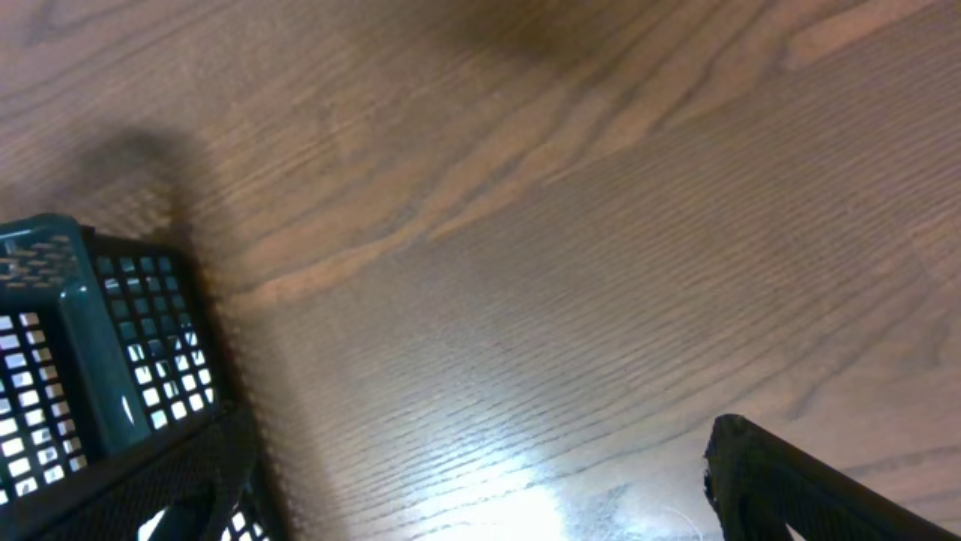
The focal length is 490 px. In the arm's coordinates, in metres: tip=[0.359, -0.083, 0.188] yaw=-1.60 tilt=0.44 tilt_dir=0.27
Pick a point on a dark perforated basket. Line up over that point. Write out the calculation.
Dark perforated basket: pixel (68, 346)
Spot straight below the gripper: (521, 324)
Offset right in the picture ~ -0.298 m
Offset up in the picture ~ -0.022 m
Picture right, in the arm's axes = (cos(yaw), sin(yaw)) = (cos(-1.60), sin(-1.60)) = (-0.029, -1.000)
Picture up, in the arm's axes = (-sin(yaw), cos(yaw)) = (1.000, -0.029)
Move = offset right * picture right + offset up * picture up = -0.298 * (-0.029, -1.000) + (-0.022) * (1.000, -0.029) = (-0.013, 0.299) m
Target = tip + move = (0.359, -0.083) + (-0.013, 0.299) = (0.346, 0.216) m
Length of the move = sqrt((-0.013)**2 + 0.299**2) = 0.299 m
Lined up before moving (within 0.02 m)? 0.299 >= 0.02, so no
